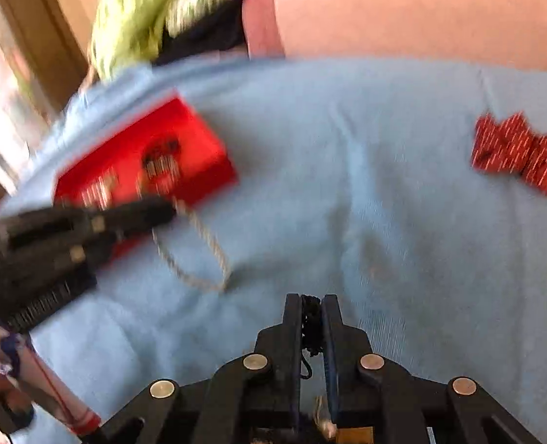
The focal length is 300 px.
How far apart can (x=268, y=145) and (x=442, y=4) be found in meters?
0.37

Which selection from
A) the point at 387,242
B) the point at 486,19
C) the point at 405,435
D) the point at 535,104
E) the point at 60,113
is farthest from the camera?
the point at 60,113

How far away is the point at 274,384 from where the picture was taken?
7.2 cm

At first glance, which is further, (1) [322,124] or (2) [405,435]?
(1) [322,124]

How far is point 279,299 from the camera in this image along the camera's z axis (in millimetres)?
199

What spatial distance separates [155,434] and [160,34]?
0.79 meters

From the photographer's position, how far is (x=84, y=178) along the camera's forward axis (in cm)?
41.0

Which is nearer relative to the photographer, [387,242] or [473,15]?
[387,242]

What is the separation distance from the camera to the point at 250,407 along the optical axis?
6.5 cm

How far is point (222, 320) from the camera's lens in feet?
0.66

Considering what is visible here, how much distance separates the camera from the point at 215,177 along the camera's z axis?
0.902 ft

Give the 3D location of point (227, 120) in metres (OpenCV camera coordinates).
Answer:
(-0.064, -0.136, 0.382)

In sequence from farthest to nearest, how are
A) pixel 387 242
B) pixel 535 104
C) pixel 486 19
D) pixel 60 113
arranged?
pixel 60 113 > pixel 486 19 > pixel 535 104 > pixel 387 242

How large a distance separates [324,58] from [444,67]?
0.652ft

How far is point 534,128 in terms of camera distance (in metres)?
0.22

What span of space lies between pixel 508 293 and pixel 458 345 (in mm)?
51

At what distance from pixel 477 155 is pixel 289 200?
0.550ft

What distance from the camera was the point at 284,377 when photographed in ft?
0.24

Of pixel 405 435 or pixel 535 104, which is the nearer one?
pixel 405 435

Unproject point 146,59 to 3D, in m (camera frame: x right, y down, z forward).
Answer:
(-0.321, -0.393, 0.606)

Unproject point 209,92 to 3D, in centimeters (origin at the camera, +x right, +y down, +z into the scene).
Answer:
(-11.1, -21.4, 45.9)

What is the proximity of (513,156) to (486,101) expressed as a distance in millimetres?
146

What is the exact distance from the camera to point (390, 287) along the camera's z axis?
179mm
